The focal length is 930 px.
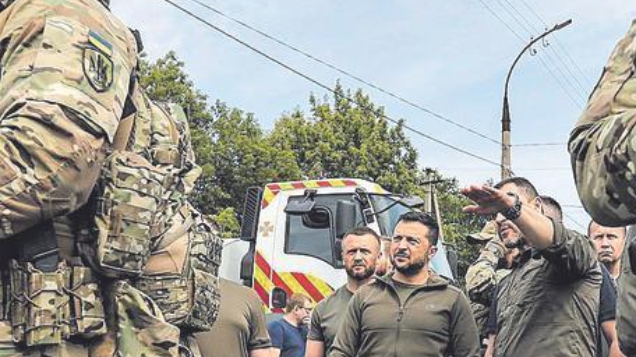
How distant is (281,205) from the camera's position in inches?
413

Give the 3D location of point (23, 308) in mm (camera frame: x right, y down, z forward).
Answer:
(-685, 307, 2243)

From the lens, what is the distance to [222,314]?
5.22 m

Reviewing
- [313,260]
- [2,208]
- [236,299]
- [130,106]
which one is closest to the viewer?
[2,208]

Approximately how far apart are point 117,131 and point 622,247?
11.8 feet

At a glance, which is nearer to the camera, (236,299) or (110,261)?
(110,261)

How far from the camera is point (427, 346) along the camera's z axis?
15.6 ft

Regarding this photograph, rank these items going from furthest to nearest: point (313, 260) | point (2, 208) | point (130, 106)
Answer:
point (313, 260) → point (130, 106) → point (2, 208)

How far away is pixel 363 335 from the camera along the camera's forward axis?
4.98 m

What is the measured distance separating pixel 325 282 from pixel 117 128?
743 cm

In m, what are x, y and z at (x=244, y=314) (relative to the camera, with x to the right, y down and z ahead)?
(-0.41, 0.77, 5.33)

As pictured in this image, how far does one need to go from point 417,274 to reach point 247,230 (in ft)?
19.4

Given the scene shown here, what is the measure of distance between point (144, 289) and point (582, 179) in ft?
6.64

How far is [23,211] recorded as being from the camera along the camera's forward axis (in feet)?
7.20

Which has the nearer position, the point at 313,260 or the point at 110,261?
the point at 110,261

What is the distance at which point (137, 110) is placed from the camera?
2752mm

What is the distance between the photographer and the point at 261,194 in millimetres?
10829

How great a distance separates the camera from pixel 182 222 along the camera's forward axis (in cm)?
360

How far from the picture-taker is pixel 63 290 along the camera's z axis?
2.30m

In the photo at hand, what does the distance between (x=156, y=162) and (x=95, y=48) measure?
24.6 inches

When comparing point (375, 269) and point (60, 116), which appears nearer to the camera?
point (60, 116)

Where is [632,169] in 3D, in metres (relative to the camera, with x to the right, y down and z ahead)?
(0.58, -0.02, 1.68)

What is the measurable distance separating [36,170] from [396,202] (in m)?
8.12
